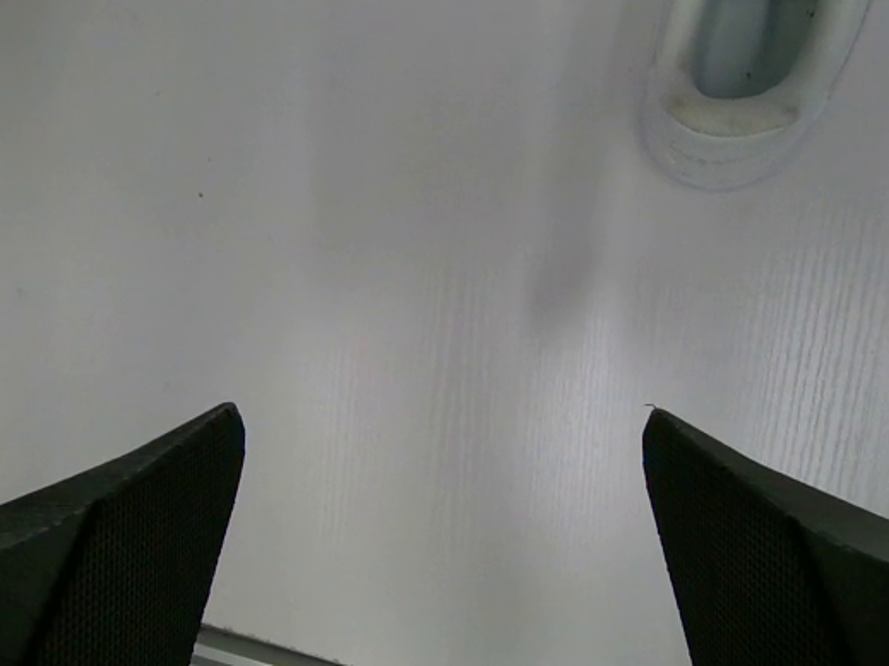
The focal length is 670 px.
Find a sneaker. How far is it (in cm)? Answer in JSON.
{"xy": [768, 0], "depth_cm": 29.5}
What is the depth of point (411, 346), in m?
0.393
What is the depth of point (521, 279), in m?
0.368
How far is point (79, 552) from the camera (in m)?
0.083
